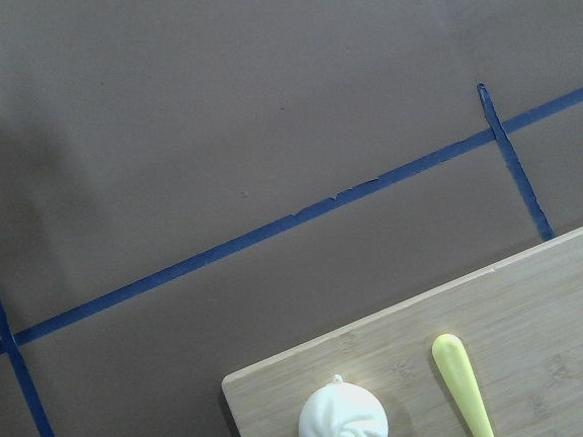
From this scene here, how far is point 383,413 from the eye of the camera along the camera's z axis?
1.028 ft

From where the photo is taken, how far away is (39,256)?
0.362 meters

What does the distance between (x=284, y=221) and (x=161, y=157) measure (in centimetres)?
10.8

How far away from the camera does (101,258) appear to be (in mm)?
361

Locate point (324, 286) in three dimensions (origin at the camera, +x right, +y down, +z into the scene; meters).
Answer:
(0.025, 0.052, 0.355)

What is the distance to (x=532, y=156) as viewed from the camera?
35.7cm

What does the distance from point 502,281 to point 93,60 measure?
35.3 centimetres

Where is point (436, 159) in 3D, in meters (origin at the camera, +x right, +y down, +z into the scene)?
(0.111, -0.045, 0.359)

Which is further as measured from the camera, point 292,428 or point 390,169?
point 390,169

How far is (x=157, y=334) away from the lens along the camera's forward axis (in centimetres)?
35.6

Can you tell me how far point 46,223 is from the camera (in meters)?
0.364

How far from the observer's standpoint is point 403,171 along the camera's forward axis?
35.9 centimetres

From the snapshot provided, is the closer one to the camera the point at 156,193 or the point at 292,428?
the point at 292,428

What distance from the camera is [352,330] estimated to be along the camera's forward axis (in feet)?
1.106

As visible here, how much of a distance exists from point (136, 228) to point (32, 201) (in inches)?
3.30

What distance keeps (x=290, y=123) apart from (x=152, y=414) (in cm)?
24.5

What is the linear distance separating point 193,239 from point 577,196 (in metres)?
0.293

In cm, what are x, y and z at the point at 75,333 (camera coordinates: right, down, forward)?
(-16.5, 8.8, 35.7)

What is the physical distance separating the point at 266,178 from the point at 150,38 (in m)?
0.144

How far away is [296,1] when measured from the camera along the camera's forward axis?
1.217 feet

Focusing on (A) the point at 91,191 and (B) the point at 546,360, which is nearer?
(B) the point at 546,360
